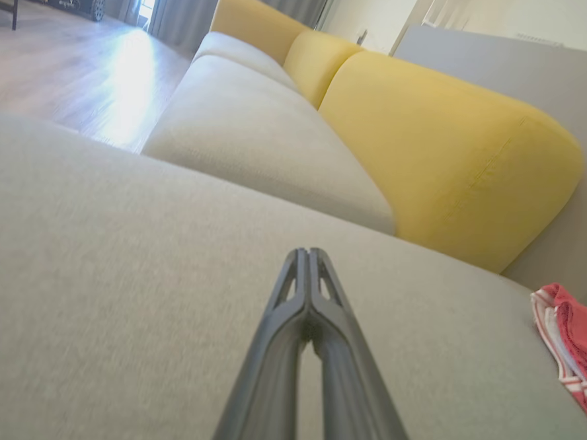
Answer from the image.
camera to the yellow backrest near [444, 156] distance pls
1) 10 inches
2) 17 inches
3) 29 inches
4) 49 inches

3

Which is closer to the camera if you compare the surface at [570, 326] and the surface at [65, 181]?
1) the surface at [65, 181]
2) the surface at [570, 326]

1

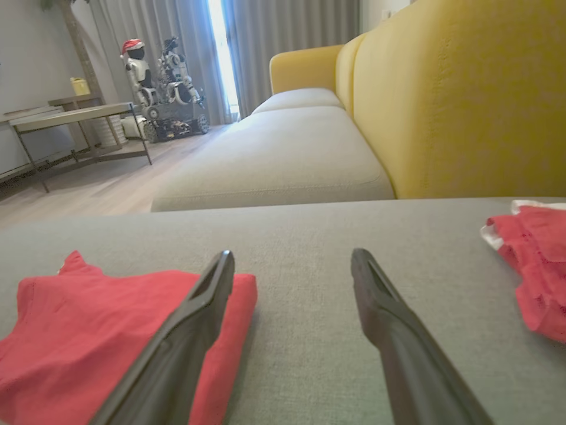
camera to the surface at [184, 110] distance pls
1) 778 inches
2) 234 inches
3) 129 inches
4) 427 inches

3

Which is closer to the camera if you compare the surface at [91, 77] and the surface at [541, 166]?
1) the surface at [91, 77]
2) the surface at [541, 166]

2

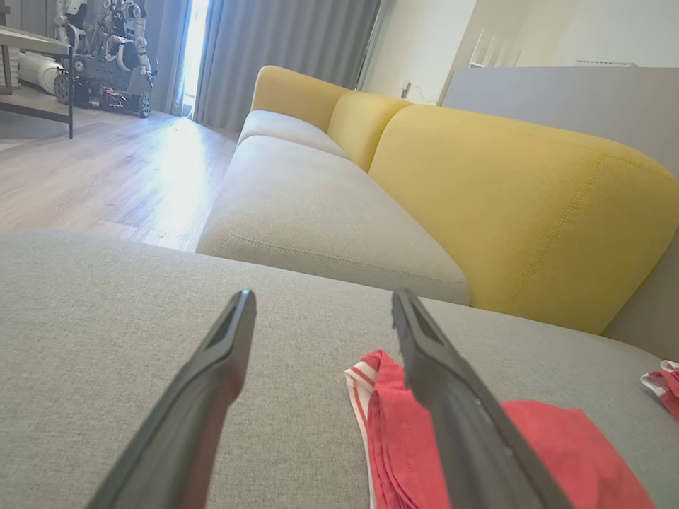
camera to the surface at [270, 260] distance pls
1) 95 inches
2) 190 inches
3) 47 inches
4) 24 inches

4

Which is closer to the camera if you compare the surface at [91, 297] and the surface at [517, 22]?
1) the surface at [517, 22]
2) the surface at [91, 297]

2

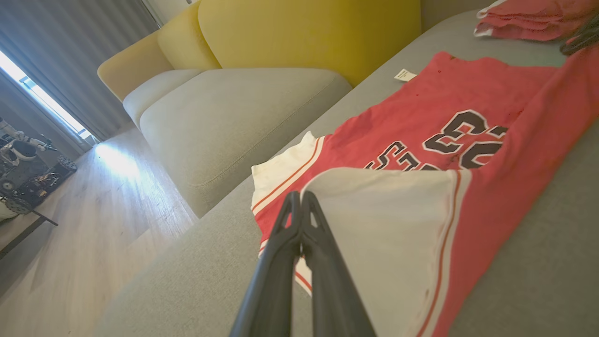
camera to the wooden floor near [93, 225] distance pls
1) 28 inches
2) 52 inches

2

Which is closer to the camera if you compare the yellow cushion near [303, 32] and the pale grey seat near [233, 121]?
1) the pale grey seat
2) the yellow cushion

1

